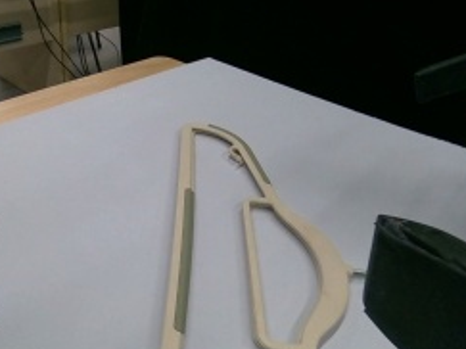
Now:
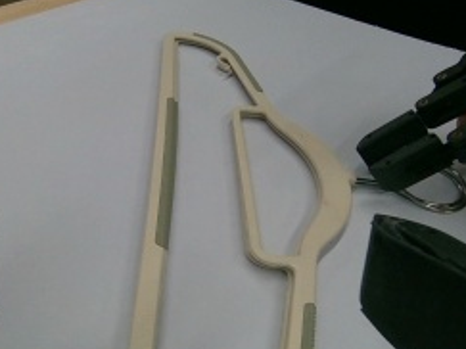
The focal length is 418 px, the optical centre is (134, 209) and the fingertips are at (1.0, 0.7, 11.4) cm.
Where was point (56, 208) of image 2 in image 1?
[84, 290]
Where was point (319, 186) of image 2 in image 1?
[319, 276]
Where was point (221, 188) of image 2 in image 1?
[232, 276]
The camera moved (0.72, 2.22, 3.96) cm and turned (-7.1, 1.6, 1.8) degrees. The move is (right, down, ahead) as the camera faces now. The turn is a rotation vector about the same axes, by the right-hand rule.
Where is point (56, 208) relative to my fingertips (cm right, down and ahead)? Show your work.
Same point in image 1: (84, 290)
Lens distortion: small
Corrected for the turn = (84, 290) rotated by (7.1, -1.6, -1.8) degrees = (75, 239)
Parallax in y = 239 − 208 = 31 px
Pixels from centre = 239 − 209 = 30 px
Depth = (focal length × move down − pixels from centre × move ahead) / parallax = (418 × 2.22 − 30 × 3.96) / 31 = (927.96 − 118.8) / 31 = 809.16 / 31 = 26.1 cm
Right of the camera = (x − centre x) × depth / focal length = (56 − 134) × 26.1 / 418 = -4.9 cm
Down from the camera = (y − centre y) × depth / focal length = (208 − 209) × 26.1 / 418 = -0.1 cm
Offset = (right, down, depth) − fingertips = (-4.9, -0.1, 26.1) − (1.0, 0.7, 11.4) = (-5.9, -0.8, 14.7) cm
If I closed now, would that point be between the fingertips? no
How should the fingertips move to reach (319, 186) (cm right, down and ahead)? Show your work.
Same point in image 1: (319, 276)
Lens distortion: small
Corrected for the turn = (319, 276) rotated by (7.1, -1.6, -1.8) degrees = (304, 218)
Parallax in y = 218 − 186 = 32 px
Pixels from centre = 218 − 209 = 9 px
Depth = (focal length × move down − pixels from centre × move ahead) / parallax = (418 × 2.22 − 9 × 3.96) / 32 = (927.96 − 35.64) / 32 = 892.32 / 32 = 27.9 cm
Right of the camera = (x − centre x) × depth / focal length = (319 − 134) × 27.9 / 418 = 12.3 cm
Down from the camera = (y − centre y) × depth / focal length = (186 − 209) × 27.9 / 418 = -1.5 cm
Offset = (right, down, depth) − fingertips = (12.3, -1.5, 27.9) − (1.0, 0.7, 11.4) = (11.3, -2.2, 16.5) cm
If I closed now, would that point be between the fingertips? no
